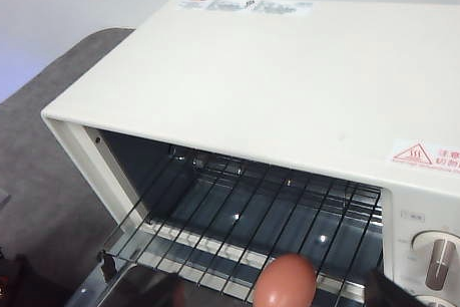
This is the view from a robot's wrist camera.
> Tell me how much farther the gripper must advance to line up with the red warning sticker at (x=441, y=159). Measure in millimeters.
136 mm
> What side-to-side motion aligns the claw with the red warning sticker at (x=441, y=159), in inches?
right: 3.7 in
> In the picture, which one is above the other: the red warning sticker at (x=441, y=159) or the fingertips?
the red warning sticker at (x=441, y=159)
